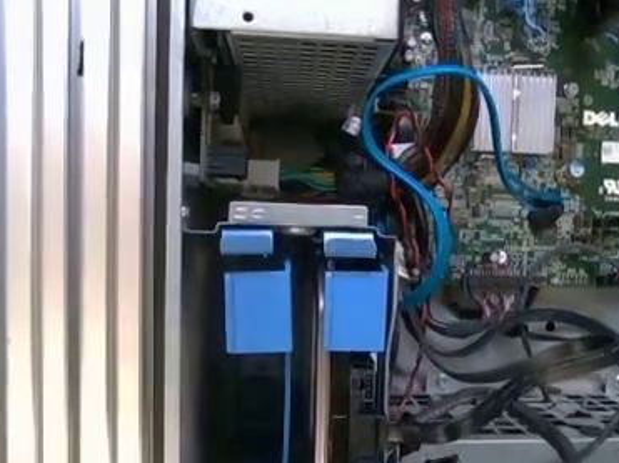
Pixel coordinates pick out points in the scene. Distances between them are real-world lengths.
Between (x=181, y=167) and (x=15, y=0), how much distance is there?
21.9 centimetres

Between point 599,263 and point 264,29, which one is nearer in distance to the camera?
point 264,29

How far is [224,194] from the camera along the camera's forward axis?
0.243 m

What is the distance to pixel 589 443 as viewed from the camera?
275 millimetres

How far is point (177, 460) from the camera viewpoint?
0.196 metres

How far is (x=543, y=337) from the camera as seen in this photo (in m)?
0.362

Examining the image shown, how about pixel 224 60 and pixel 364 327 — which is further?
pixel 224 60

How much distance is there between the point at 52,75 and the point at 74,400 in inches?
6.76

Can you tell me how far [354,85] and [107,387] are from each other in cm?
21.1

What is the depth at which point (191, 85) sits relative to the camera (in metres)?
0.218

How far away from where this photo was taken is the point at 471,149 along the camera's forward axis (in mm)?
349

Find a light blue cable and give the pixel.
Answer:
[439, 219]

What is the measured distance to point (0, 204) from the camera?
35.4cm

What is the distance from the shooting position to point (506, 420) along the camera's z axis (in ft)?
0.970

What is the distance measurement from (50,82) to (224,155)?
0.575 feet

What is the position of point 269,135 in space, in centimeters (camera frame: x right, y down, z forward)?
(-2.0, -4.8, 34.1)

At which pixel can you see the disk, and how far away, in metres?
(339, 448), 0.215 metres

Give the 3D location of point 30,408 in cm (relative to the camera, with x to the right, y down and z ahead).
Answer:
(-14.8, 9.5, 35.3)

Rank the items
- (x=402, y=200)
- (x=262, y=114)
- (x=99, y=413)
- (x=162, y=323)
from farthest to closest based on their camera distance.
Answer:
(x=99, y=413), (x=262, y=114), (x=402, y=200), (x=162, y=323)
